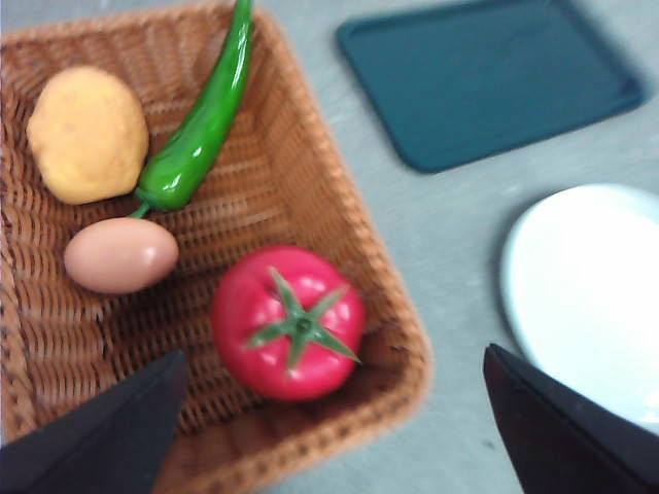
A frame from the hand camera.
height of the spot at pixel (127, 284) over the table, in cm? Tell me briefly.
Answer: Measured up from the table, the spot at pixel (127, 284) is at 3.7 cm.
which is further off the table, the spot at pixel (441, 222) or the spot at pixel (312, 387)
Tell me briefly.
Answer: The one that's higher is the spot at pixel (312, 387).
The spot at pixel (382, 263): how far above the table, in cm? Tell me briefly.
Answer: The spot at pixel (382, 263) is 6.3 cm above the table.
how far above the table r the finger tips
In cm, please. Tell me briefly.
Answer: To bring its tips level with the table, the hand must descend 17.6 cm.
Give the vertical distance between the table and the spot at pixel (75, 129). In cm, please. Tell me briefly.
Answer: Measured up from the table, the spot at pixel (75, 129) is at 6.6 cm.
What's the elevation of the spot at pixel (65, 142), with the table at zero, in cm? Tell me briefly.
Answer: The spot at pixel (65, 142) is 6.5 cm above the table.
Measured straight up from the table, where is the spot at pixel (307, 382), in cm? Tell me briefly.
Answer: Measured up from the table, the spot at pixel (307, 382) is at 6.6 cm.
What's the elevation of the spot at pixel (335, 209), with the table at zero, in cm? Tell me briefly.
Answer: Measured up from the table, the spot at pixel (335, 209) is at 5.4 cm.
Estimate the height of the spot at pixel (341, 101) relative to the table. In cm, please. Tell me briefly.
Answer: Measured up from the table, the spot at pixel (341, 101) is at 0.0 cm.
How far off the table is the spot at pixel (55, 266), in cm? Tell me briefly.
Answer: Measured up from the table, the spot at pixel (55, 266) is at 3.4 cm.
